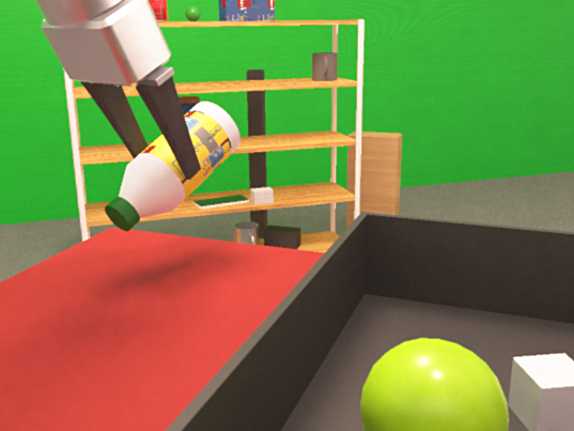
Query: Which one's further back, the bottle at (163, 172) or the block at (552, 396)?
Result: The bottle
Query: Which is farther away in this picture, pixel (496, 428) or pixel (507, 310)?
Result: Pixel (507, 310)
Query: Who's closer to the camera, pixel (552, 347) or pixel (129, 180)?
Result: Pixel (552, 347)
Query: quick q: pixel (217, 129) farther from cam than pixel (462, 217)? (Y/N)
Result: N
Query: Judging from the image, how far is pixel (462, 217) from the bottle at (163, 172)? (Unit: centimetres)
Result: About 244.7 cm
